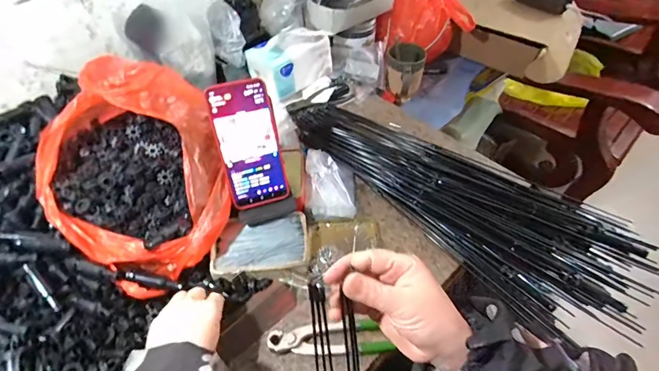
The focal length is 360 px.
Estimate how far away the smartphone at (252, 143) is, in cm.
47.0
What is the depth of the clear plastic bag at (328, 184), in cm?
55.3
